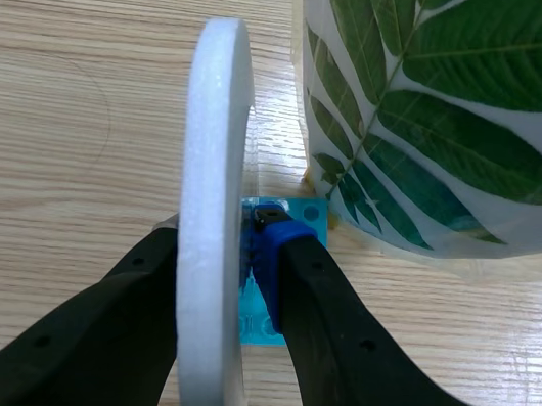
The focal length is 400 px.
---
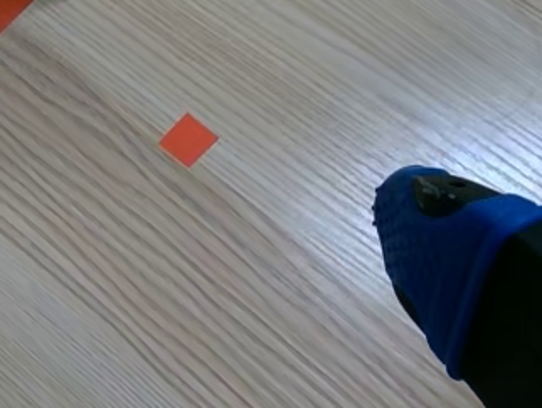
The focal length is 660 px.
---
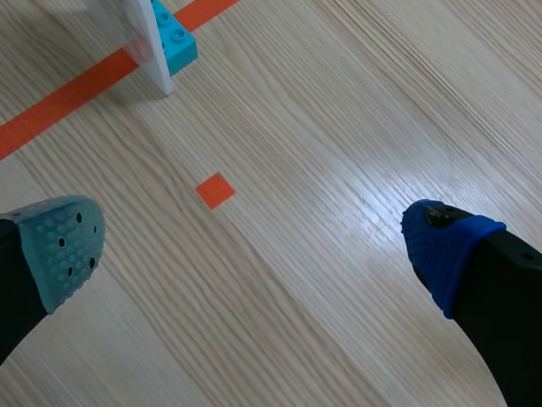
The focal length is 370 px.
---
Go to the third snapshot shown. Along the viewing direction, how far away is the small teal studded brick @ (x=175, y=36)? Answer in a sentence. The camera is separated from the small teal studded brick @ (x=175, y=36) by 9.8 inches.
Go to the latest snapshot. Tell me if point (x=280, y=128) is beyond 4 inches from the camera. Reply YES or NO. YES
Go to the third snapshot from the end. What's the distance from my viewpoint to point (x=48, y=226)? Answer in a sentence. The estimated depth of point (x=48, y=226) from the camera is 7.7 inches.
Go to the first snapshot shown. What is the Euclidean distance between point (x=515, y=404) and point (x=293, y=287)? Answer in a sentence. The distance separating point (x=515, y=404) and point (x=293, y=287) is roughly 7.1 inches.
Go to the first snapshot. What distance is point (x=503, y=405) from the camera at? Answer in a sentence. Along the camera's viewing axis, point (x=503, y=405) is 7.8 inches out.
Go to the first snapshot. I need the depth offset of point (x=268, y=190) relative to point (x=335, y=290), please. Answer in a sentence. The depth of point (x=268, y=190) minus the depth of point (x=335, y=290) comes out to 5.1 inches.
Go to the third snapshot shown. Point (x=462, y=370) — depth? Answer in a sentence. The distance between the lens and point (x=462, y=370) is 9.6 inches.
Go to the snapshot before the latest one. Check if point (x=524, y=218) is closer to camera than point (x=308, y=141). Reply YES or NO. YES
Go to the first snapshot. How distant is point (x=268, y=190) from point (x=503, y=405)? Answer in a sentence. The actual distance between point (x=503, y=405) and point (x=268, y=190) is close to 6.4 inches.
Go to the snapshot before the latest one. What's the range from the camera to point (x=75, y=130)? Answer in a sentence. The estimated depth of point (x=75, y=130) from the camera is 11.6 inches.
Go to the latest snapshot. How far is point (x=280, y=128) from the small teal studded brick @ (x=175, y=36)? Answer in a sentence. The actual distance between point (x=280, y=128) and the small teal studded brick @ (x=175, y=36) is close to 3.7 inches.
